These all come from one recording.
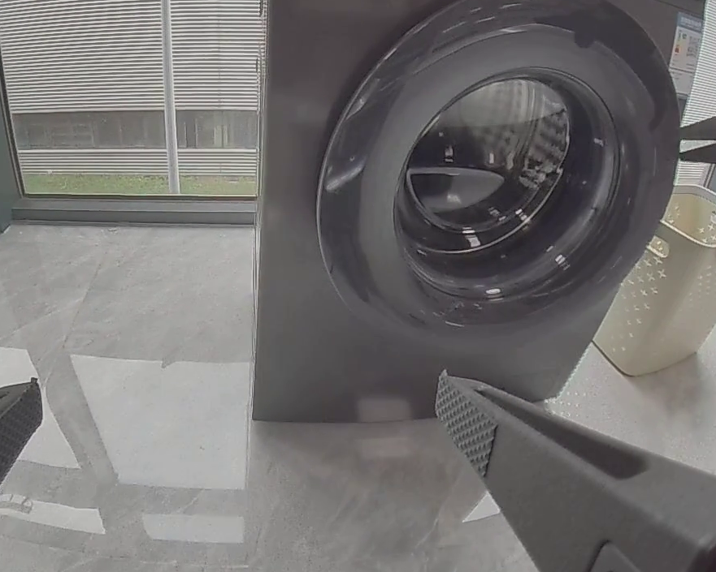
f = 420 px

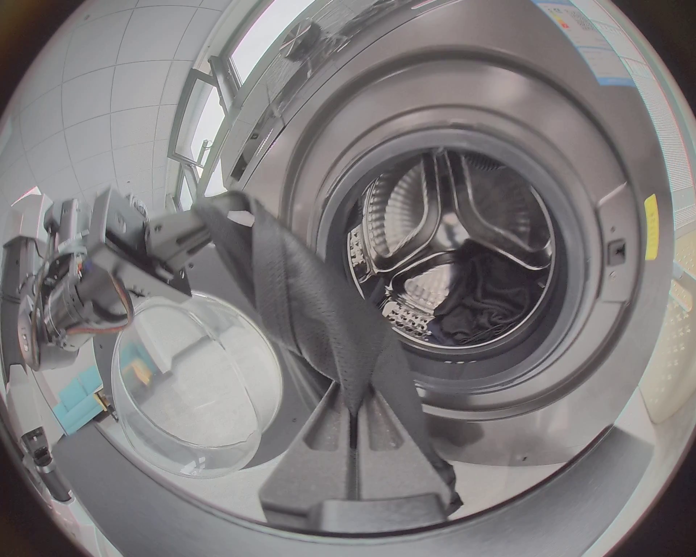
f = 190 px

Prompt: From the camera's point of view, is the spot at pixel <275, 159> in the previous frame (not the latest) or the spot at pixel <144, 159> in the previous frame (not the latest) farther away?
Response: spot at pixel <144, 159> in the previous frame (not the latest)

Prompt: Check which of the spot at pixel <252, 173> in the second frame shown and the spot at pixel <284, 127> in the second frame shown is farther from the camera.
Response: spot at pixel <252, 173> in the second frame shown

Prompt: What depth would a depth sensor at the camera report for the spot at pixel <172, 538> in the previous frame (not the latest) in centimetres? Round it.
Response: 54

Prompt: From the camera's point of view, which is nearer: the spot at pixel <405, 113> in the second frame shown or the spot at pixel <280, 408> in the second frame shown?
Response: spot at pixel <405, 113> in the second frame shown

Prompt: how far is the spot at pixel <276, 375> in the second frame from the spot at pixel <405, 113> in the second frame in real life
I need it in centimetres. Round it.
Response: 37

